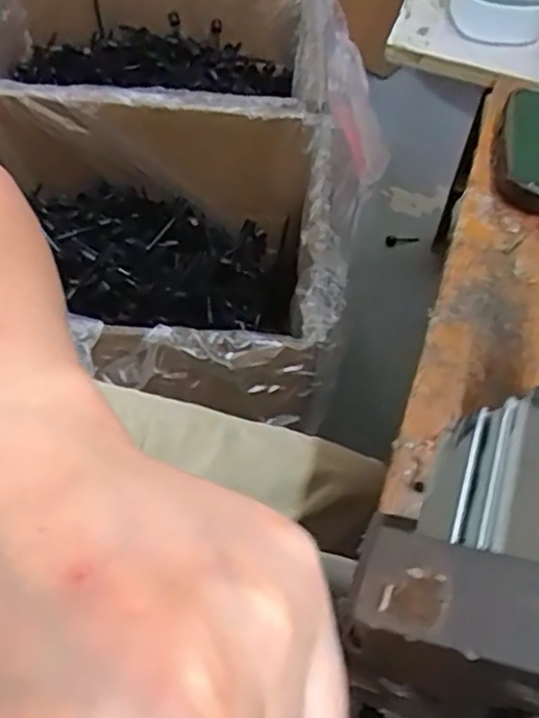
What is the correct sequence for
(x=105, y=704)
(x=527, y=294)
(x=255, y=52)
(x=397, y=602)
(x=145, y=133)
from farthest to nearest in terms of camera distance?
(x=255, y=52) > (x=145, y=133) > (x=527, y=294) > (x=397, y=602) > (x=105, y=704)

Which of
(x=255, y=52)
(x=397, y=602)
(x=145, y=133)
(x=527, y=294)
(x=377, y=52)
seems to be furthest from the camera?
(x=377, y=52)

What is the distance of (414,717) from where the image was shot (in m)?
0.183

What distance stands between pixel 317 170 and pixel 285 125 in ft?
0.265

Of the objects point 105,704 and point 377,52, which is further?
point 377,52

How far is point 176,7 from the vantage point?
96.8 cm

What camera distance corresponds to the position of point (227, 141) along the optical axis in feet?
2.570

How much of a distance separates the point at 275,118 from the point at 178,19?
1.108ft

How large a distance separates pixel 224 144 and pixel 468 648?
2.386ft

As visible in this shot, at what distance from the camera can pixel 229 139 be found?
0.781 meters

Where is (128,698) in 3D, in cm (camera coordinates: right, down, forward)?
(-1.9, 4.5, 9.5)

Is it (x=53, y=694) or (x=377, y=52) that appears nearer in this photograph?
(x=53, y=694)

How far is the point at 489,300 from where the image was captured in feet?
0.960

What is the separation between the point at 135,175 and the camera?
837 millimetres

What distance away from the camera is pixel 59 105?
0.763 meters

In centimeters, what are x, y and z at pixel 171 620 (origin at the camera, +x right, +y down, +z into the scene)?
(-1.4, 3.9, 10.6)

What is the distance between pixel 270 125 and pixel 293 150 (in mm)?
37

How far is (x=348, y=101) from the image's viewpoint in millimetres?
1011

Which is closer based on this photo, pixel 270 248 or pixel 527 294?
pixel 527 294

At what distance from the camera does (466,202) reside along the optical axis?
322mm

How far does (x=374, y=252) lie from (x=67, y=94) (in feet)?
2.151

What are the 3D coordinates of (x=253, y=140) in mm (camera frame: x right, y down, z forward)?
(-17, -241, 775)

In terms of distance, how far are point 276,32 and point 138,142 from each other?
0.355 meters
